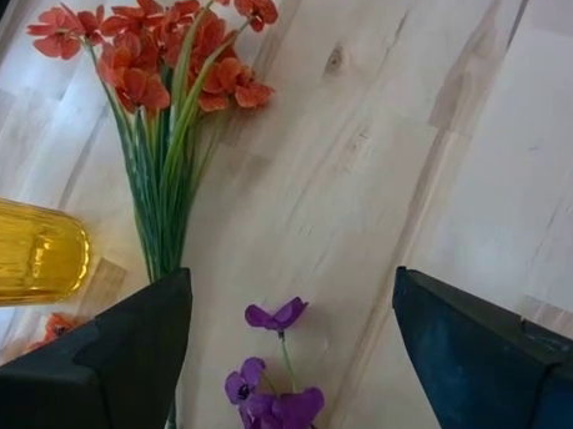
Query: Range to the surface at (355, 302), in cm?
Result: 21.3
Query: Could you work out the distance between the surface at (381, 353) and the surface at (562, 177), in cm?
Result: 12.1
Query: i need the depth for the surface at (220, 116)
Give it in cm.
Result: 24.8
Query: Estimate the camera's range to the surface at (320, 85). Give it in cm.
Result: 23.7
Query: Estimate depth: the surface at (402, 97). Give it in cm.
Result: 22.4
Query: What is the distance between the camera and the surface at (562, 177), in cm?
Result: 20.0
